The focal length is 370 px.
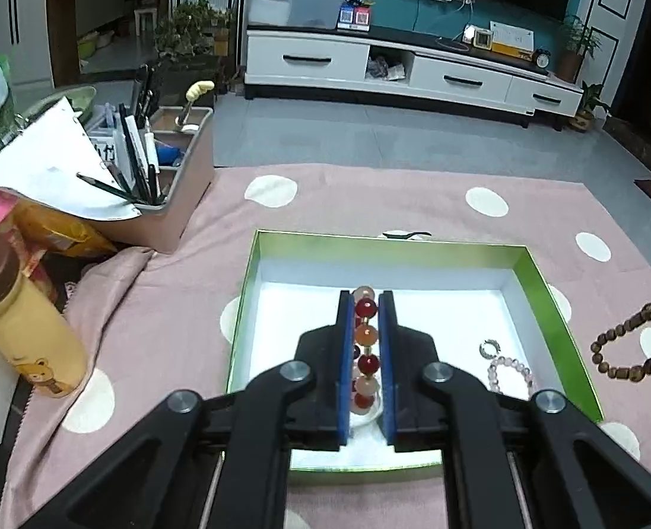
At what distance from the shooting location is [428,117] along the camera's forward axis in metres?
1.79

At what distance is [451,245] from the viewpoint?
33.7cm

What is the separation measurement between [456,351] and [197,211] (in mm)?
344

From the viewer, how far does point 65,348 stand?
25.0cm

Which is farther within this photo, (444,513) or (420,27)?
(420,27)

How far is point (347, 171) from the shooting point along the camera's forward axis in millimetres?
524

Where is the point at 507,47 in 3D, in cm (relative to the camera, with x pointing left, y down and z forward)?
(-109.9, -129.5, 172.3)

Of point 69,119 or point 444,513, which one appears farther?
point 69,119

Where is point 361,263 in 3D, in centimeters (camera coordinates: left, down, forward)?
(-3.4, -0.1, 35.3)

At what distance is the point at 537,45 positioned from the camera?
1721 mm

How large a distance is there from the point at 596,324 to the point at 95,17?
11.657ft

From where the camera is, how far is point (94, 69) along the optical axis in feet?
6.63

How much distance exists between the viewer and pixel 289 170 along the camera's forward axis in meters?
0.51

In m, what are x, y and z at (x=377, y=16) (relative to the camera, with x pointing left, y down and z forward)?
(-0.263, -1.365, 1.670)

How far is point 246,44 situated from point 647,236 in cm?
218.5

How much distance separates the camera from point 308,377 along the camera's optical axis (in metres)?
0.08

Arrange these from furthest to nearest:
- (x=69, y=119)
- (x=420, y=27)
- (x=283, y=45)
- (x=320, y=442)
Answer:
(x=420, y=27) → (x=283, y=45) → (x=69, y=119) → (x=320, y=442)

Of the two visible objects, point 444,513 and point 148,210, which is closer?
point 444,513

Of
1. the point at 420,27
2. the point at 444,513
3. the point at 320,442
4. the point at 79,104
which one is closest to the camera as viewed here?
the point at 320,442

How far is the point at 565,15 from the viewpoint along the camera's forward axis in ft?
5.00

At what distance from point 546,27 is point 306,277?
240.2 centimetres

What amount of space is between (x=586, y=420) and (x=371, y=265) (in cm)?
30.1

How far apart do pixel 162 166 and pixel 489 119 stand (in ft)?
6.68
